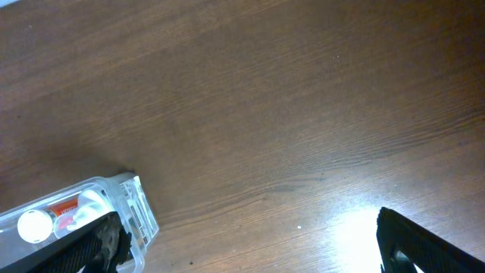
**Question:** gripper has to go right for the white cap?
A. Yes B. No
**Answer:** B

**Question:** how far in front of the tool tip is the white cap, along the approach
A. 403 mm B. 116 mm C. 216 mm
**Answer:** B

